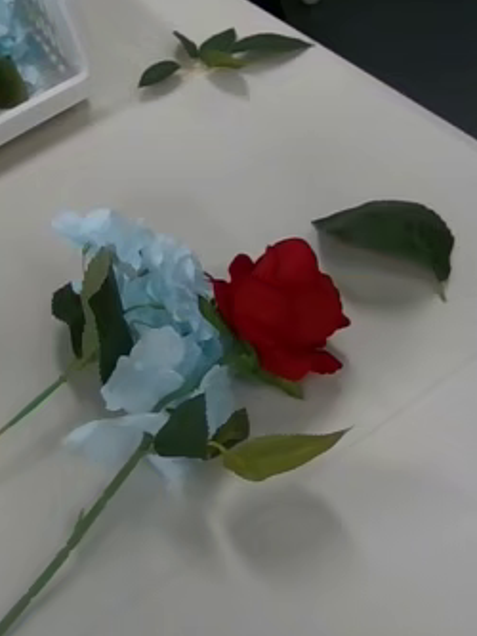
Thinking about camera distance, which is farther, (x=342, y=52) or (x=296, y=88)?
(x=342, y=52)

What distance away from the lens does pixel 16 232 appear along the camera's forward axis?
616 mm

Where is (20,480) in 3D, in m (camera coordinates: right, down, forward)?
(-0.139, 0.102, 0.477)

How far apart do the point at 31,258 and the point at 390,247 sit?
0.279 metres

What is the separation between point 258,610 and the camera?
403 mm

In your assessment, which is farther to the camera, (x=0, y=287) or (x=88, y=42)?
(x=88, y=42)

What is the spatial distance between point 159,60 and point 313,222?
11.30 inches

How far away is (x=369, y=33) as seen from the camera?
1892 millimetres

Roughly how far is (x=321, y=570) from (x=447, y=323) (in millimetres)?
170

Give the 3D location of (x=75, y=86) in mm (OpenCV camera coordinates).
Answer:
(-149, -212, 663)

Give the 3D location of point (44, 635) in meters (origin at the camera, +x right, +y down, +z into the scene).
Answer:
(-0.106, 0.172, 0.418)

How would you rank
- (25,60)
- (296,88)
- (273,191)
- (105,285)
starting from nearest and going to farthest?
(105,285) < (273,191) < (296,88) < (25,60)

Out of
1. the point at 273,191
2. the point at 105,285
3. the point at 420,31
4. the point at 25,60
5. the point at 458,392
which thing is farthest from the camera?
the point at 420,31

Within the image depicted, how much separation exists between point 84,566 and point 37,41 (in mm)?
539

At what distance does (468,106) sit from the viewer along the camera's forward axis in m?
1.656

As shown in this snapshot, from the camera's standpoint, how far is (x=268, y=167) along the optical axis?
1.957 feet

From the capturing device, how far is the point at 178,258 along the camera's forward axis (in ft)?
1.496

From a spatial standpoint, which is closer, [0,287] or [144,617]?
[144,617]

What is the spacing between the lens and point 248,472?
15.64 inches

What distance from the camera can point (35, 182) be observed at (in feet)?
2.128

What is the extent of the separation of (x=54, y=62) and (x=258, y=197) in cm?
30.3

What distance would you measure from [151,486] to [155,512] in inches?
0.67

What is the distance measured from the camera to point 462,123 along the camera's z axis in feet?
5.331
